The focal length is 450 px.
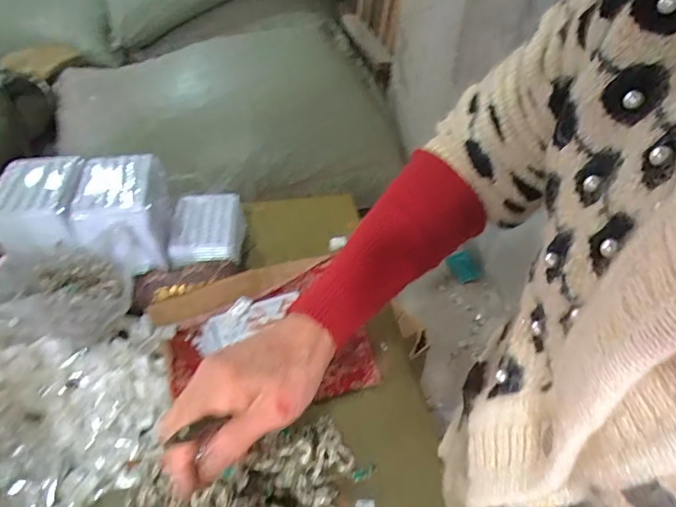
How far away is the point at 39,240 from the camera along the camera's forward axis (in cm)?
53.5

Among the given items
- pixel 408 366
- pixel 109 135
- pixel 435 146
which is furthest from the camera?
pixel 109 135

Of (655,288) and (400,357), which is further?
(400,357)

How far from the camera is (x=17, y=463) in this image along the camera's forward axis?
1.416 feet

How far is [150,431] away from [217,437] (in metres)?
0.28

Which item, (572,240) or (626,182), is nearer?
(626,182)

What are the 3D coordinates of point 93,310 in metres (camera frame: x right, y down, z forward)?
(-0.285, 0.066, 0.527)

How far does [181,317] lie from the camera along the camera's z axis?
2.000 feet

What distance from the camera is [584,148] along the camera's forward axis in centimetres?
22.6

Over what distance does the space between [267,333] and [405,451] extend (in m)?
0.30

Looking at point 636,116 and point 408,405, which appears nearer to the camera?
point 636,116

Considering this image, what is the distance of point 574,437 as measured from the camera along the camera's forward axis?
0.546ft

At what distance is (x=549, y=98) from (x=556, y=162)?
0.189 ft

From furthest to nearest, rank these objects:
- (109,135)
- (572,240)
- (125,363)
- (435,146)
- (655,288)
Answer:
(109,135)
(125,363)
(435,146)
(572,240)
(655,288)

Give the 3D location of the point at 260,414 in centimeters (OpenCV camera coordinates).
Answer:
(-4.8, 10.0, 28.0)

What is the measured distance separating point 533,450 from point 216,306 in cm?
48.7

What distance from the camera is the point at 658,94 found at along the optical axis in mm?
195

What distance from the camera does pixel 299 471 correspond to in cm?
47.9

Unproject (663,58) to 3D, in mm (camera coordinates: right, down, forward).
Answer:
(138, -82, 192)

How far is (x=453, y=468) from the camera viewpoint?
0.36 metres

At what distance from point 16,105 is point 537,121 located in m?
1.52

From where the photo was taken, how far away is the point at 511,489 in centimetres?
21.3

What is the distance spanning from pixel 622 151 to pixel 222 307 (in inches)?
20.70
